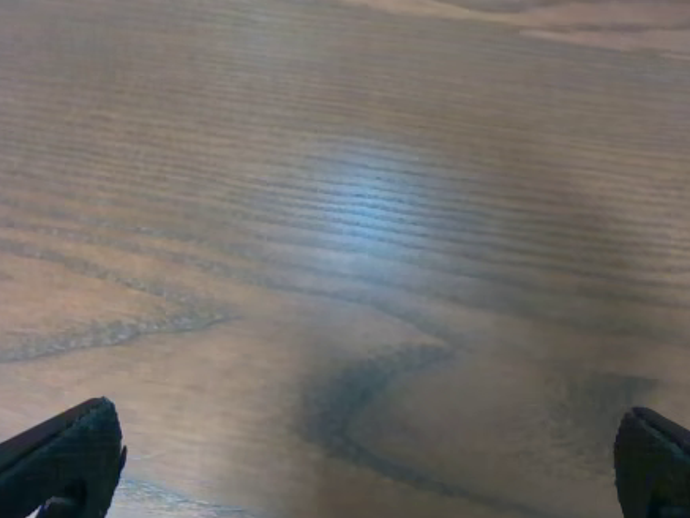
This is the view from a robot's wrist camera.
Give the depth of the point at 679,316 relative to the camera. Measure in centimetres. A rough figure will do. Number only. 20
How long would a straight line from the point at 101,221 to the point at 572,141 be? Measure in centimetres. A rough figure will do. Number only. 21
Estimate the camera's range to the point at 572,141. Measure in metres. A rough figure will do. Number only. 0.24
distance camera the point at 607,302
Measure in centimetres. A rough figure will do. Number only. 20
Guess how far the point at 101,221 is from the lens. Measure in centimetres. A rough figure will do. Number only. 21
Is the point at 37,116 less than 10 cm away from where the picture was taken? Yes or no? No.
